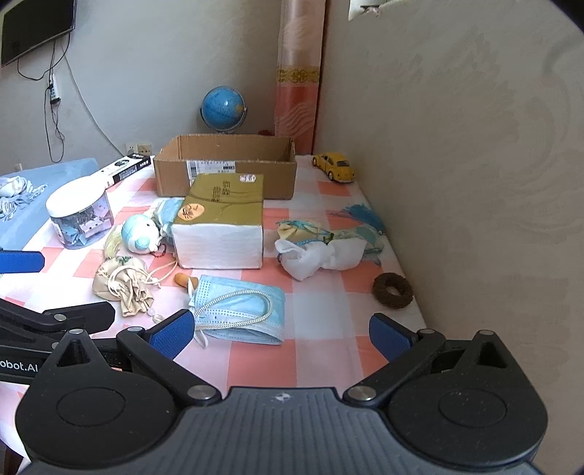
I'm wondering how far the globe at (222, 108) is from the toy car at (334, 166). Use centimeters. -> 78.8 centimeters
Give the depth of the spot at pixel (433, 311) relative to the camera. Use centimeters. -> 25.0 centimeters
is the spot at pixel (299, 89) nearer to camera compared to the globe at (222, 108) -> Yes
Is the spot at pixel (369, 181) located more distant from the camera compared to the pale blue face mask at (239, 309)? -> Yes
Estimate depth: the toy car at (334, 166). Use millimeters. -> 488 millimeters
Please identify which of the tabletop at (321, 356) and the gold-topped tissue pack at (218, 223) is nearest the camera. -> The tabletop
